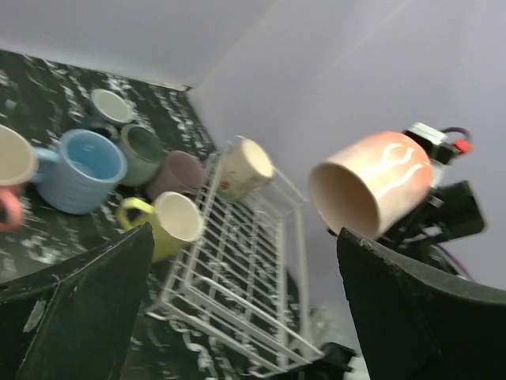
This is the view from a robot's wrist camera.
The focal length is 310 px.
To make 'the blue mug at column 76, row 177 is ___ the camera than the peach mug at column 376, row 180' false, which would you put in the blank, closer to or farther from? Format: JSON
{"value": "closer to"}

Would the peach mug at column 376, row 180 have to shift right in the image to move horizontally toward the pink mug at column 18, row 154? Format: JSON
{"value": "no"}

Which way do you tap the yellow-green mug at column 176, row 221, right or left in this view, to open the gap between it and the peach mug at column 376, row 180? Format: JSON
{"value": "left"}

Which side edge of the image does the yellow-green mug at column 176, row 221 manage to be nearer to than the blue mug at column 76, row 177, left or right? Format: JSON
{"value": "right"}

